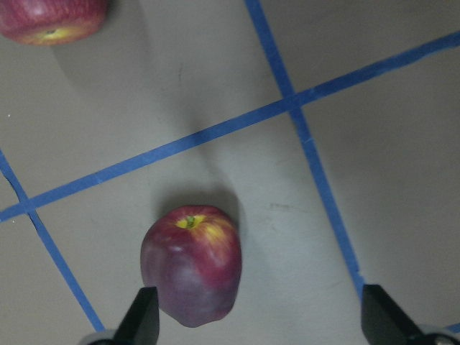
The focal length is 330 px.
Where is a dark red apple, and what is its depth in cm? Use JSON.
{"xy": [190, 251], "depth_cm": 22.2}
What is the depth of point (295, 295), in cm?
28.5
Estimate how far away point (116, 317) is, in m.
0.30
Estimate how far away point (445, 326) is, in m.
0.28
